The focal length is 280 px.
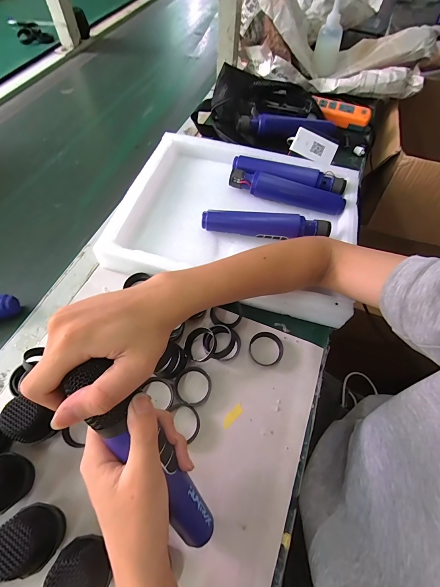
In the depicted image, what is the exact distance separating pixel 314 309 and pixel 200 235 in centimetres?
20.1

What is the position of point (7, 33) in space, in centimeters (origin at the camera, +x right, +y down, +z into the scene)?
(-61.3, -75.1, 80.0)

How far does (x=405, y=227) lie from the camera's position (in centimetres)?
66.2

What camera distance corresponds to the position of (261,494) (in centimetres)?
29.0

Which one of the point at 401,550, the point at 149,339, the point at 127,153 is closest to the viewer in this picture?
the point at 149,339

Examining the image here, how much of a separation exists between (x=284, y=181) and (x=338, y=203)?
9.4 centimetres

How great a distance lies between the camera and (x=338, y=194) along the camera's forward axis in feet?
1.47

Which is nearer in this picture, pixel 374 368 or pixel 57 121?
pixel 57 121

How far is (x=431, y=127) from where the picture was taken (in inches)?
30.43

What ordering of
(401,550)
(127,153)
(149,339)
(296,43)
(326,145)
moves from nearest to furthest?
(149,339) < (401,550) < (326,145) < (127,153) < (296,43)

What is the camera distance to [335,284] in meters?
0.33

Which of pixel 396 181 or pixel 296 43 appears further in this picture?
pixel 296 43

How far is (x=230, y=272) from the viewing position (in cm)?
28.1

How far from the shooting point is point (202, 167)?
51.3cm

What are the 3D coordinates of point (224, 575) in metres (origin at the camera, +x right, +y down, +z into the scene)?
(0.005, 0.265, 0.260)

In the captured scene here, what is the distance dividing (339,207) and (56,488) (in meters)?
0.52

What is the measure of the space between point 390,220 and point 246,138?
39.2cm

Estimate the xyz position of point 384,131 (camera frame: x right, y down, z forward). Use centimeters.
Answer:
(37.8, -37.1, 63.5)

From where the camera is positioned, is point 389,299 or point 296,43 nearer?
point 389,299

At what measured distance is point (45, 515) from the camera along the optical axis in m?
0.25

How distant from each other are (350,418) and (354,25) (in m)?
1.16

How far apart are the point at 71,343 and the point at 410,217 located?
74.2 cm

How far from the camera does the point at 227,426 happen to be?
0.32 metres
